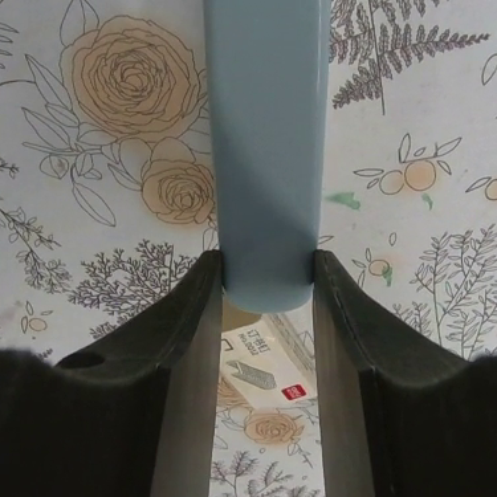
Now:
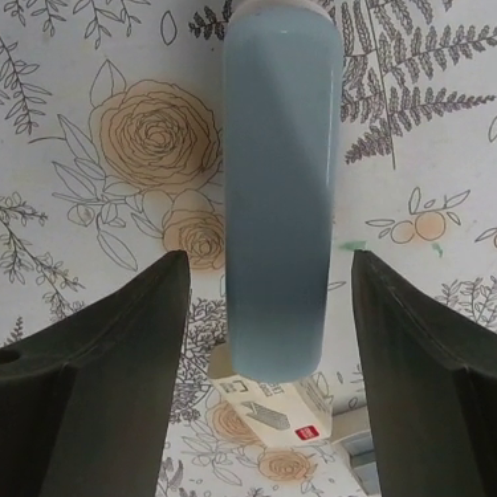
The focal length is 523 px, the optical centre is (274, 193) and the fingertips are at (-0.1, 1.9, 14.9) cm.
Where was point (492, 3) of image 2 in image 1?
out of view
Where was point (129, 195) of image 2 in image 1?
[105, 144]
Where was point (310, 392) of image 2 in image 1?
[297, 351]
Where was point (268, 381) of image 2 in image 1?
[253, 338]
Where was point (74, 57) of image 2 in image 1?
out of view
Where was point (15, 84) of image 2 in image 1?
out of view
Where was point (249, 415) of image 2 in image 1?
[235, 375]
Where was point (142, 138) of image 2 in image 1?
[117, 81]
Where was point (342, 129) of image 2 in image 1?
[330, 70]
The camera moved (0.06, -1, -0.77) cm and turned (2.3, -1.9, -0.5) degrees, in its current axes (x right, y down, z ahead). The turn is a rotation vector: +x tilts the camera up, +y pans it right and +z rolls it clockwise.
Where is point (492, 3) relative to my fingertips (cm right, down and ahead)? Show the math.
In image 1: out of view, so can't triangulate
Depth ≈ 14.5 cm
Right of the camera = (x - centre x) * depth / focal length = (492 - 274) * 14.5 / 523 = 6.0 cm
Down from the camera = (y - centre y) * depth / focal length = (3 - 193) * 14.5 / 523 = -5.3 cm
From the fingertips = (right, down, depth) - fingertips = (6.0, -5.3, 14.5) - (-0.1, 1.9, 14.9) = (6.1, -7.2, -0.4) cm
Between the fingers? no
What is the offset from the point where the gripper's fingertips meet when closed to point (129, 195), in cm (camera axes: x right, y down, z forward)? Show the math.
In image 1: (105, 144)
Lens distortion: small
Without the rotation = (105, 144) rotated by (-2.3, 1.9, 0.5) degrees = (125, 164)
Shift in y = 164 - 195 = -31 px
Pixels from centre = 164 - 193 = -29 px
Depth = (focal length * move down - pixels from centre * move ahead) / shift = (523 * (-1) - (-29) * (-0.77)) / (-31) = (-523 - 22.33) / (-31) = -545.33 / (-31) = 17.6 cm
Right of the camera = (x - centre x) * depth / focal length = (129 - 274) * 17.6 / 523 = -4.9 cm
Down from the camera = (y - centre y) * depth / focal length = (195 - 193) * 17.6 / 523 = 0.1 cm
From the fingertips = (right, down, depth) - fingertips = (-4.9, 0.1, 17.6) - (-0.1, 1.9, 14.9) = (-4.8, -1.8, 2.7) cm
Between the fingers? no
